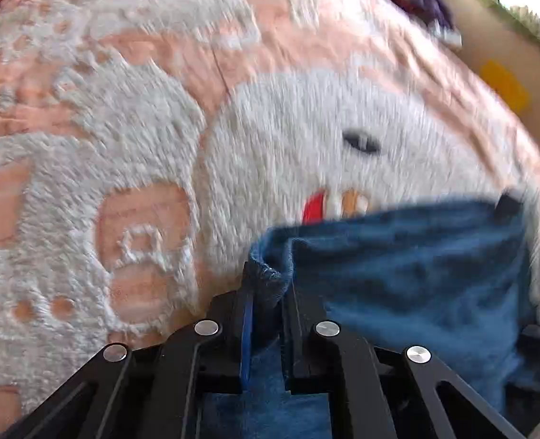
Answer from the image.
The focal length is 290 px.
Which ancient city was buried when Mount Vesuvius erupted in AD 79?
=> Pompeii
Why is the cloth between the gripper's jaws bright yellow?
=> The cloth at the gripper is dark blue, not bright yellow.
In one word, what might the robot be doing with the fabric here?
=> Folding
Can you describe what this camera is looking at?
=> Black gripper jaws at the bottom of the view are at a bunched-up piece of fabric. Behind it is a surface with a pale and orange-pink pattern, and the upper right corner shows some blurry darker and greenish areas.
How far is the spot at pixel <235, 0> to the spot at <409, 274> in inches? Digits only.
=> 13.9
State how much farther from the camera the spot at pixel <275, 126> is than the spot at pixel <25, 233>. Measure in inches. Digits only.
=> 2.9
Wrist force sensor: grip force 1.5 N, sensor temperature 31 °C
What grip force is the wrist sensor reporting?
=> 1.5 N
